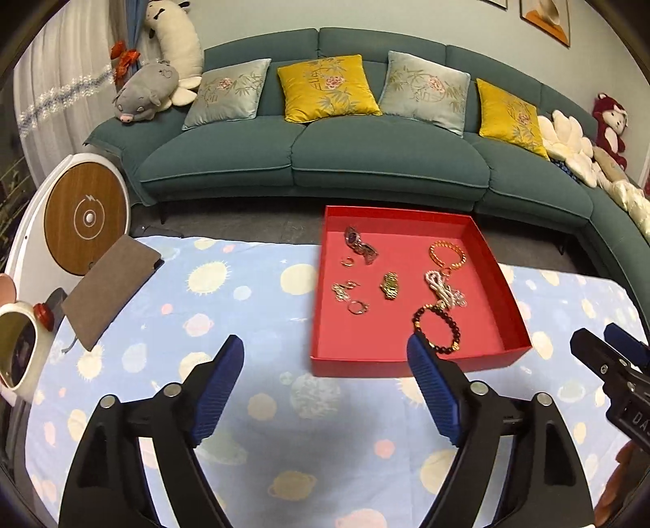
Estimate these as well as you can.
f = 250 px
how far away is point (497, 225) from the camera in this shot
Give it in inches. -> Approximately 42 in
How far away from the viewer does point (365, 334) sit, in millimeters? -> Approximately 274 mm
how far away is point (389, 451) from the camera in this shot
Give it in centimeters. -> Approximately 19 cm
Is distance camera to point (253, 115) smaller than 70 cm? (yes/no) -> No
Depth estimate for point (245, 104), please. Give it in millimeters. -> Approximately 912 mm
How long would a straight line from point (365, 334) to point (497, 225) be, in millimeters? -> Approximately 1179 mm
